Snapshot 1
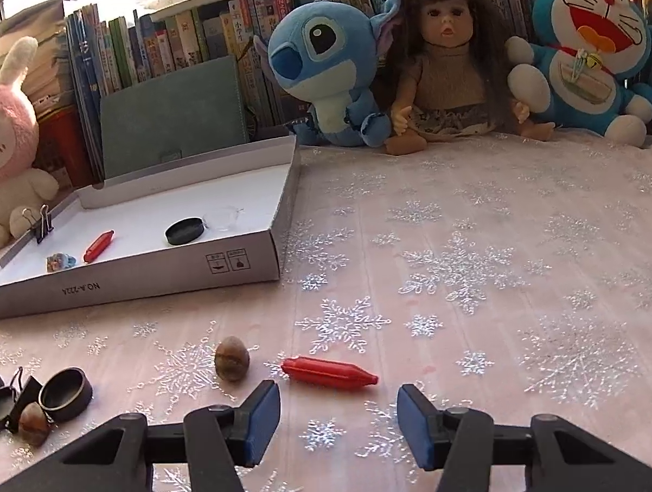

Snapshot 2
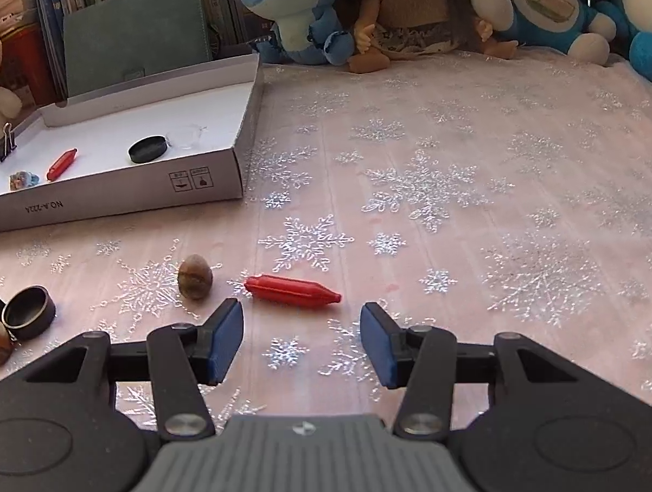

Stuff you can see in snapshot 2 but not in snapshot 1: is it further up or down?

down

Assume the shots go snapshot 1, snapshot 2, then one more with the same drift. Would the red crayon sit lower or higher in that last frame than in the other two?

higher

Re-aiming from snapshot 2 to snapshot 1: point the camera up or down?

up

